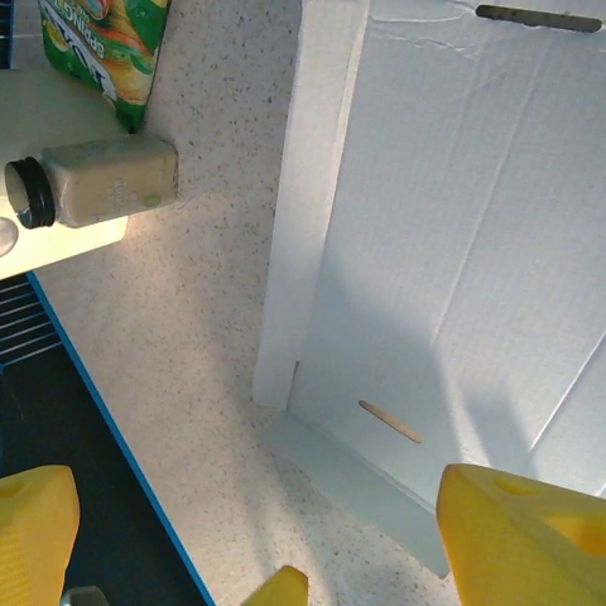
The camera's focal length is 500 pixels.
Which side of the snack bag at (102,43) would you tap to send it away from the middle of the picture, left or right?
right
With the least rotation, the arm should get the snack bag at (102,43) off the edge of the image. Should the camera yaw left or right?
right
